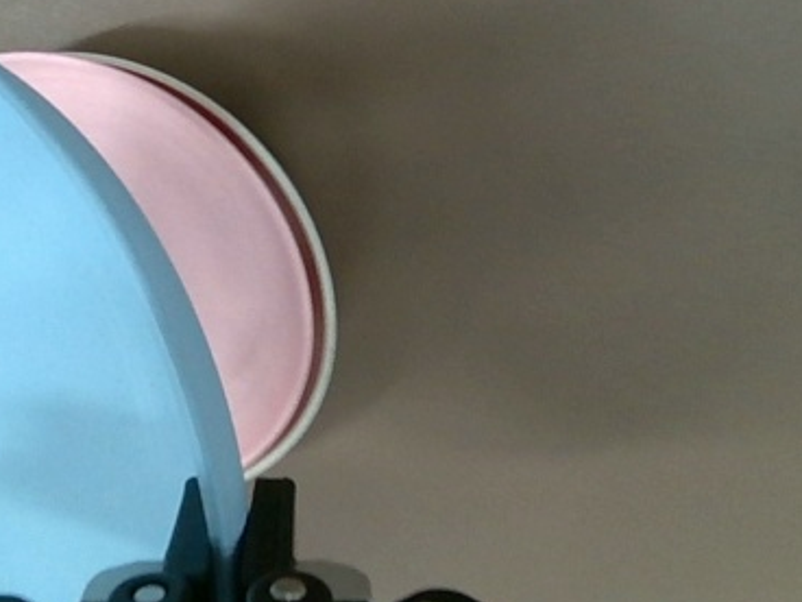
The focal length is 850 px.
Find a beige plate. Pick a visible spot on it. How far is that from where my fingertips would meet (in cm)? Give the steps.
Where the fingertips would meet: at (239, 524), depth ≈ 16.4 cm
Beige plate: at (317, 323), depth ≈ 30.7 cm
Ahead = object depth − fingertip depth = 30.7 − 16.4 = 14.3 cm
Right of the fingertips ≈ 1.9 cm
Down from the fingertips ≈ -2.1 cm
Straight-line distance = √(ahead² + right² + down²) = √(14.3² + 1.9² + (-2.1)²) = 14.6 cm
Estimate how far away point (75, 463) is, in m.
0.199
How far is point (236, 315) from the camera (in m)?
0.316
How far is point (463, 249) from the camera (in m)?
0.322
